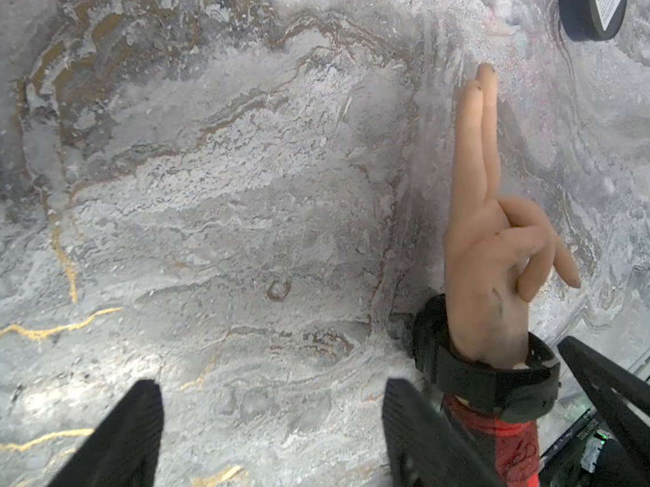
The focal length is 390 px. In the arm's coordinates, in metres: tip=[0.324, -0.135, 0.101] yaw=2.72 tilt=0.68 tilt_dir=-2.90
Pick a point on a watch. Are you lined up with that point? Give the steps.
Watch: pixel (511, 394)
Spot straight below the gripper: (165, 293)
Gap right in the image ≈ 0.186 m
Gap up in the image ≈ -0.075 m
Image right, in the arm's axes = (cos(yaw), sin(yaw)) = (cos(2.72), sin(2.72)) = (-0.912, 0.409)
Image up, in the arm's axes = (-sin(yaw), cos(yaw)) = (-0.409, -0.912)
Move = gap right × image right + gap up × image up = 0.186 × (-0.912, 0.409) + (-0.075) × (-0.409, -0.912) = (-0.139, 0.144) m
New position = tip + move = (0.324, -0.135) + (-0.139, 0.144) = (0.185, 0.009) m
Length of the move = √((-0.139)² + 0.144²) = 0.200 m
Lined up (within 0.02 m)? 0.200 ≥ 0.02, so no
